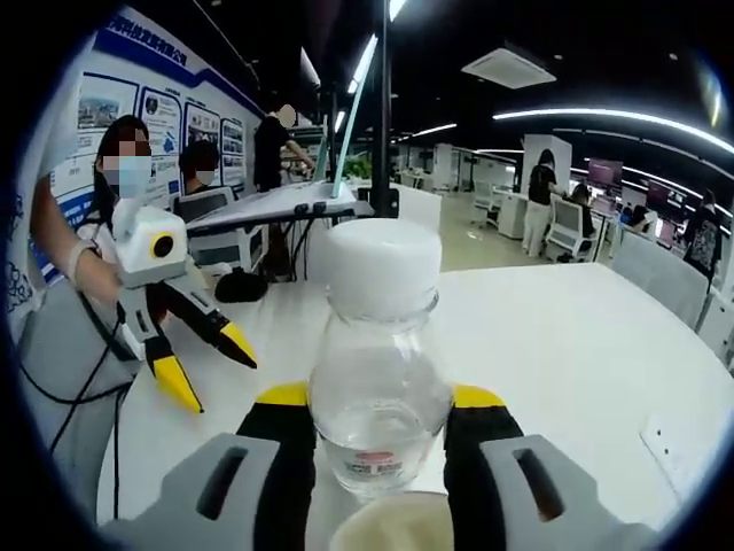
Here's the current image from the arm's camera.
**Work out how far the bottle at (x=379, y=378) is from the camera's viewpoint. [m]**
About 0.066m

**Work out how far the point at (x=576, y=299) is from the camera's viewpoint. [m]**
About 0.374m

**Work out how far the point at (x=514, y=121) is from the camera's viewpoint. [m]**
About 3.639m

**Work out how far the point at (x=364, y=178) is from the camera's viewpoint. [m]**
About 2.609m

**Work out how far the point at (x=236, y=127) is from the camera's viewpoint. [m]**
About 2.743m

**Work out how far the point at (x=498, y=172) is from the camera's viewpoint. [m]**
About 4.575m

